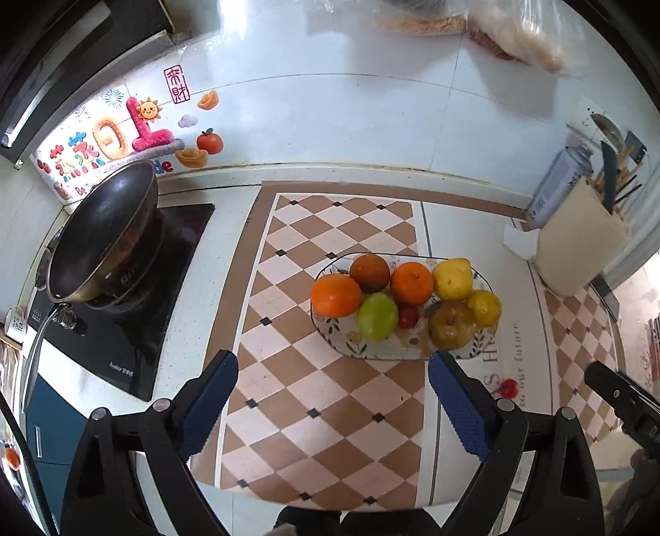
Operator: Suppose the big yellow fruit at [452, 276] is to be moved into the orange at [335, 296]'s column of the photo. Is the needed shift toward the right?
A: no
B: yes
Robot: A
Operator: Turn the picture a full 360 degrees. Is the big yellow fruit at [452, 276] now to the left or right of the orange at [335, 296]?
A: left
B: right
Robot: B
